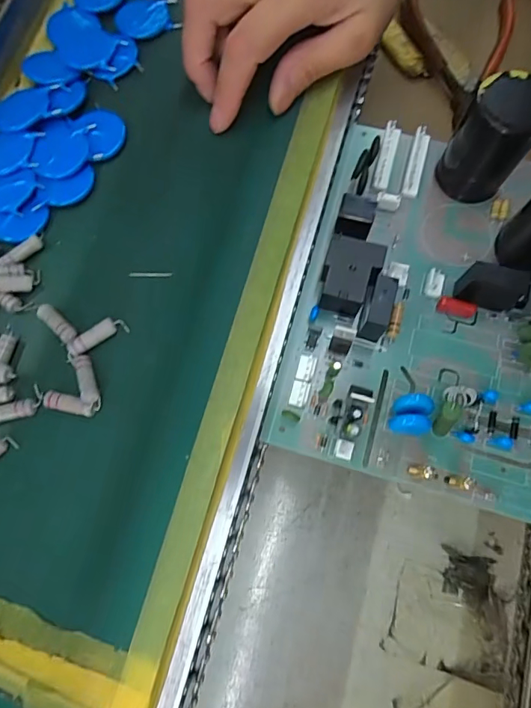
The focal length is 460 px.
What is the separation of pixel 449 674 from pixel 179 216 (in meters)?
0.31

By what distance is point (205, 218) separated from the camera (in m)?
0.24

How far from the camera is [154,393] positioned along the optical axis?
22.0 centimetres

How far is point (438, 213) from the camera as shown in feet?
0.81

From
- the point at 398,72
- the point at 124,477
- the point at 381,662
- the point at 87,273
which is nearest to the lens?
the point at 124,477

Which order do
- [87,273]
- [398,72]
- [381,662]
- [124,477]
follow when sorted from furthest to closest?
[398,72] → [381,662] → [87,273] → [124,477]

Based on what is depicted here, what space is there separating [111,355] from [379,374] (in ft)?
0.43

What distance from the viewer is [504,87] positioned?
0.673ft

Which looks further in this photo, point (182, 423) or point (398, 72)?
point (398, 72)

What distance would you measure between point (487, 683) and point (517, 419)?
6.87 inches

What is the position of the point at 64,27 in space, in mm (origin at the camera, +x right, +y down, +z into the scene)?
(-123, -200, 270)

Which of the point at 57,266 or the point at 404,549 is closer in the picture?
the point at 57,266

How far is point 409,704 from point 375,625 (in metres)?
0.04

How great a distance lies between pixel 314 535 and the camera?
0.980 feet

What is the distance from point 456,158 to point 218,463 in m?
0.20

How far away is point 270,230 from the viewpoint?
0.750 feet

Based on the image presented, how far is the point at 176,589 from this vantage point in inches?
7.16

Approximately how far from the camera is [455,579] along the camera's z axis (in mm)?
292

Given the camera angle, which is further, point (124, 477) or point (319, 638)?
point (319, 638)

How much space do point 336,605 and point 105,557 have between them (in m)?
0.16

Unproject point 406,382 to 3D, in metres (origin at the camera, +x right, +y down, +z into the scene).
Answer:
(0.067, 0.013, 0.223)

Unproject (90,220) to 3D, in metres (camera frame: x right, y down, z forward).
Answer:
(-0.096, -0.073, 0.243)

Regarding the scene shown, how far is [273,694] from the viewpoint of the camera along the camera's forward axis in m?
0.28
